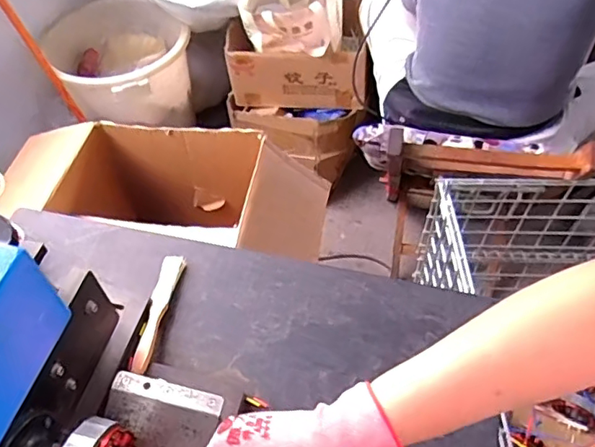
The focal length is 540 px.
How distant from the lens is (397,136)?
2.944ft

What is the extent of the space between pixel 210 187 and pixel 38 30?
2.254 ft

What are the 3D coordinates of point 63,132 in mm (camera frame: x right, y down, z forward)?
(-529, -206, 1213)

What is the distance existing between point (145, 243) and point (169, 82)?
92.8cm

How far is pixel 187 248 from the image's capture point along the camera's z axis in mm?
642

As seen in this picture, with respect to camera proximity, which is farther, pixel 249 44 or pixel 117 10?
pixel 117 10

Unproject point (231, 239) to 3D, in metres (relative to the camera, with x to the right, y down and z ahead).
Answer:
(-0.130, 0.031, 1.076)

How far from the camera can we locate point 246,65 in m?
1.419

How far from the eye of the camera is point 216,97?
182.8 cm

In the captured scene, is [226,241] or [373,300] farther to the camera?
[226,241]

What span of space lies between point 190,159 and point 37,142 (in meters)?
0.351

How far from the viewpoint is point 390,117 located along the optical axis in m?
1.143

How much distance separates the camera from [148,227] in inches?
43.63

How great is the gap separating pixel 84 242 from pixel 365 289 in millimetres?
339

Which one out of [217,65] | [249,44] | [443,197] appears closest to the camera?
[443,197]

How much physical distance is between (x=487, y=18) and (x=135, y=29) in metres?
1.078

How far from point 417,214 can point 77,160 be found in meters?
0.881

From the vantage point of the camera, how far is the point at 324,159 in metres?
1.539

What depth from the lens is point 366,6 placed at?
131.3 centimetres

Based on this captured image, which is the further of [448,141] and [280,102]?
[280,102]

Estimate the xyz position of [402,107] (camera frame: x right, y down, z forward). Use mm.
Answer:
(214, -237, 1121)

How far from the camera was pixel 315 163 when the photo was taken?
5.059ft

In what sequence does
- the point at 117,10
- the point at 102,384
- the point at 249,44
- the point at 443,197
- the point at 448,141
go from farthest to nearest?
the point at 117,10 > the point at 249,44 > the point at 448,141 > the point at 443,197 > the point at 102,384
